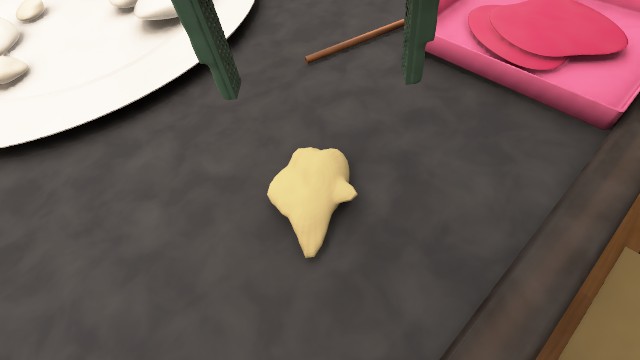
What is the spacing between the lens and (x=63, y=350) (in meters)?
0.280

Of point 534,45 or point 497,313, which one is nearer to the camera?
point 497,313

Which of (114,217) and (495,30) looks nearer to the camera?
(114,217)

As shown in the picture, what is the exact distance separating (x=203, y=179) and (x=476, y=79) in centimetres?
34.8

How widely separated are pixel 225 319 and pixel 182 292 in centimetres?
4.9

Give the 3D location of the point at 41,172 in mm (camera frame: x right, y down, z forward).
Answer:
(-338, -9, 414)

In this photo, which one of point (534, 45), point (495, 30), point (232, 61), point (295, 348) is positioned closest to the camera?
point (232, 61)

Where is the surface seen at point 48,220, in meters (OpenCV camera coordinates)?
(-0.292, 0.044, 0.367)

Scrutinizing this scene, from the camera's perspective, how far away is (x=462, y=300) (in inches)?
10.51

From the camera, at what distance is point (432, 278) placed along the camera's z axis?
0.919 feet

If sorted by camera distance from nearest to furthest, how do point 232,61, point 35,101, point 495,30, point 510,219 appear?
point 232,61
point 510,219
point 495,30
point 35,101

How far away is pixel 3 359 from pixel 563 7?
28.49 inches

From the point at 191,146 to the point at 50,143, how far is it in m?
0.201

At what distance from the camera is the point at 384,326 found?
26.2 centimetres

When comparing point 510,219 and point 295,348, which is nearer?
point 295,348

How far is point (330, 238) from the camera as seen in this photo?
313mm

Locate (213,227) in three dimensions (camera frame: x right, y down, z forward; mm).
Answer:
(-105, 47, 336)

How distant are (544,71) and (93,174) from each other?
548 millimetres

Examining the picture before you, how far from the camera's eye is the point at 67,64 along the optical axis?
0.556 metres

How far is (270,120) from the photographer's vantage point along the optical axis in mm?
421

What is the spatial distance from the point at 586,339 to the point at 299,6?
1.049 metres

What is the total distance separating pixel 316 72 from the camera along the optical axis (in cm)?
47.0

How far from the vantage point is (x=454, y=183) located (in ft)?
1.094
